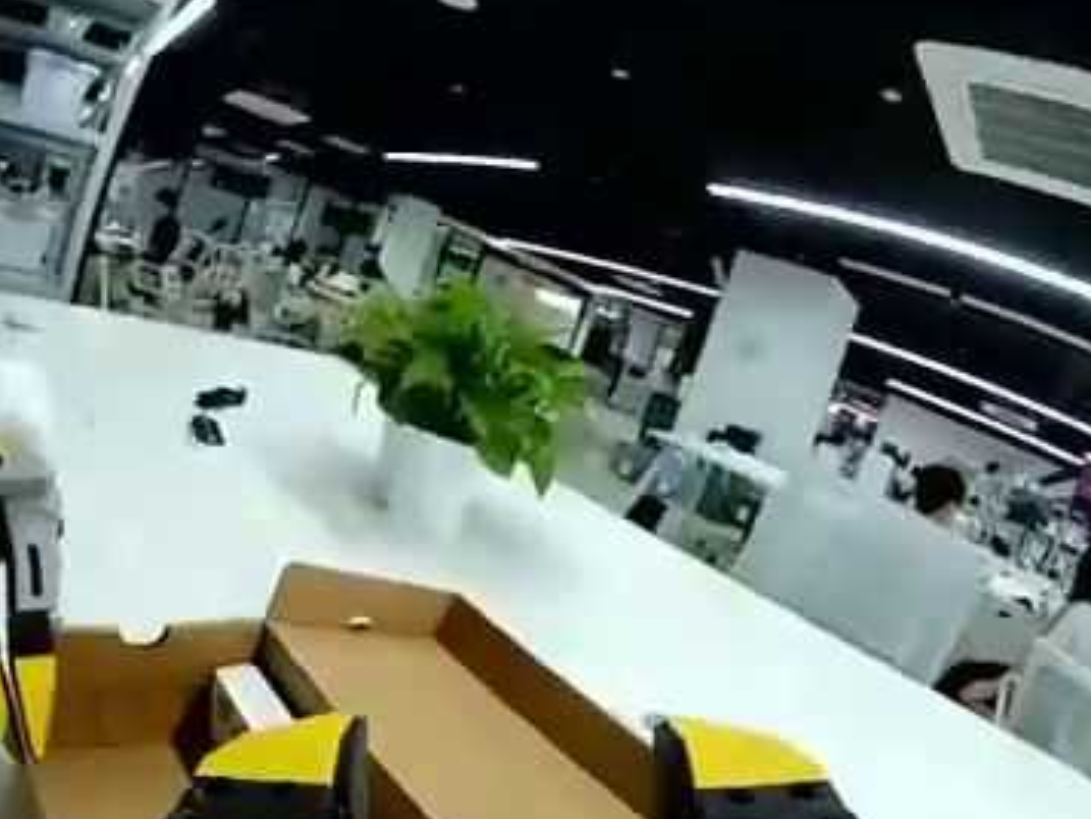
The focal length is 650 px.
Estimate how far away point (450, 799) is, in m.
0.266
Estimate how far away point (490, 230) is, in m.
5.217
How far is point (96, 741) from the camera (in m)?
0.285
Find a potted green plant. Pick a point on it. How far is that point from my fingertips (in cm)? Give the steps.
Where the fingertips would meet: pixel (542, 696), depth: about 12.8 cm
Potted green plant: pixel (475, 389), depth: about 80.4 cm
Forward = object depth - fingertip depth = 80.4 - 12.8 = 67.6 cm
Right of the fingertips: about -2.8 cm
Down from the fingertips: about -11.0 cm
Straight-line distance = sqrt(forward^2 + right^2 + down^2) = sqrt(67.6^2 + (-2.8)^2 + (-11.0)^2) = 68.5 cm
